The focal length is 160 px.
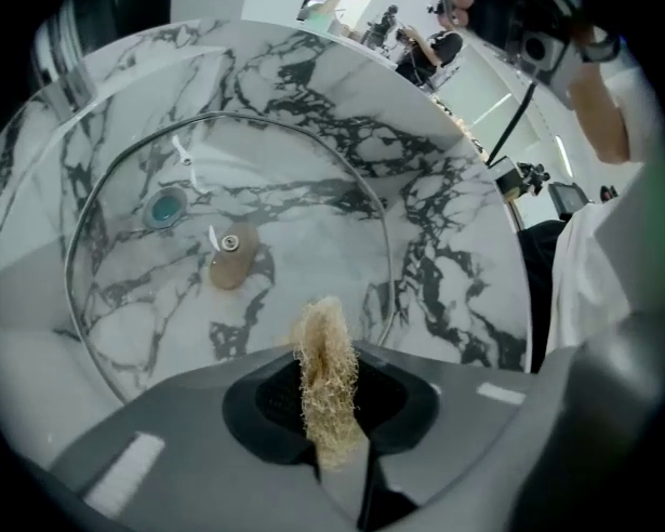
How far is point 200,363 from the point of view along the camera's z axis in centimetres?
11.6

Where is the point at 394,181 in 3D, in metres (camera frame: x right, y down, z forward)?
(0.099, -0.135, 0.234)

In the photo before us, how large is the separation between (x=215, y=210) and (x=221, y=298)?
0.10m

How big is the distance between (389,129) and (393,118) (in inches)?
0.60

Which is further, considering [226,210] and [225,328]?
[226,210]

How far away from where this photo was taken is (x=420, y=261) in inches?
5.59

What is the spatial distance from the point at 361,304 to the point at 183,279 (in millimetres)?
200

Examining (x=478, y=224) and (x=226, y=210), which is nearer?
(x=478, y=224)

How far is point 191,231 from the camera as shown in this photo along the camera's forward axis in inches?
5.62

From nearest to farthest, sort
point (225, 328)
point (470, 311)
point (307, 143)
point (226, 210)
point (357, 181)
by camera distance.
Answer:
point (470, 311)
point (225, 328)
point (226, 210)
point (307, 143)
point (357, 181)

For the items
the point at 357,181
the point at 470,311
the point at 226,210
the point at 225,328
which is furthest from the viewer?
the point at 357,181

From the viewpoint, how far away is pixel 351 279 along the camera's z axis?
7.89 inches

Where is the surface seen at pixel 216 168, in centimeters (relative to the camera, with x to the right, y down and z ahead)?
(-15.4, -13.1, 17.0)

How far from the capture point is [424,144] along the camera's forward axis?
0.17 meters

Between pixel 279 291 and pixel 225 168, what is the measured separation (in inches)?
7.13

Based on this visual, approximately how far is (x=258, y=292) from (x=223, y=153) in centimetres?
20.7

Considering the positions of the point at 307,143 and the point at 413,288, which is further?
the point at 307,143

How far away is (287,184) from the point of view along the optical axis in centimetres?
20.3

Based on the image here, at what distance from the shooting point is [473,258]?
9.3 centimetres

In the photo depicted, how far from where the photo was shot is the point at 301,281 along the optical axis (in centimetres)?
17.6

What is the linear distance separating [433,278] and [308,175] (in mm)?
210

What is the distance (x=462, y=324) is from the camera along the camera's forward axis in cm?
8.2

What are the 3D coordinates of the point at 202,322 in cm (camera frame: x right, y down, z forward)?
(-12.5, 5.6, 12.8)
